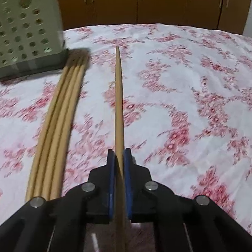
Q1. pixel [231, 56] further from lens than the holder at pixel [16, 32]
A1. Yes.

Q2. Depth of pixel [240, 117] from the viewer?
A2. 15.9 cm.

Q3. Estimate the camera's range to pixel [55, 29].
A3. 16.9 cm.

Q4. what is distance of pixel [64, 41] to the camera
A4. 21.2 cm.

Q5. Tell me the distance from the viewpoint to pixel [187, 166].
A5. 13.0 cm.

